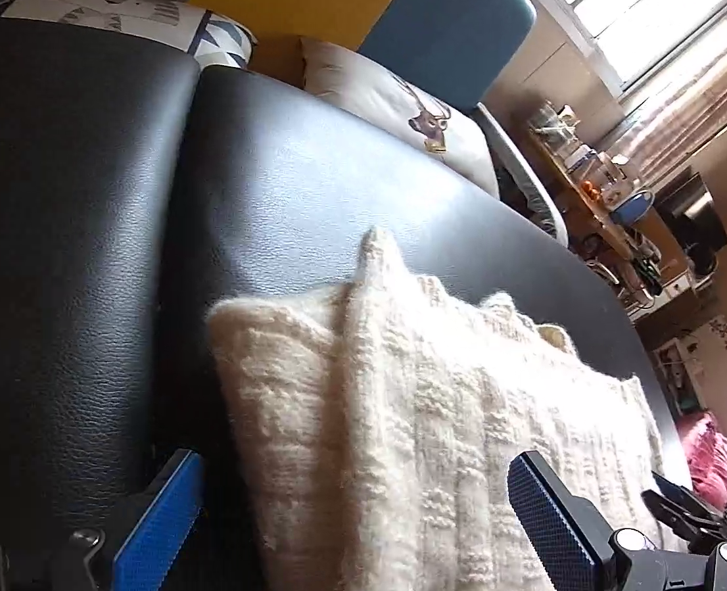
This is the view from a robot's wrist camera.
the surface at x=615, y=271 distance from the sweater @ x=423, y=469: 189.3 centimetres
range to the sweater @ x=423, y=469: 11.9 centimetres
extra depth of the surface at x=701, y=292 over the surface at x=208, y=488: 196.4 centimetres
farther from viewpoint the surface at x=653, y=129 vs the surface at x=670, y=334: The surface at x=670, y=334
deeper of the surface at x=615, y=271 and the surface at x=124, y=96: The surface at x=615, y=271
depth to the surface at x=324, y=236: 24.2 centimetres
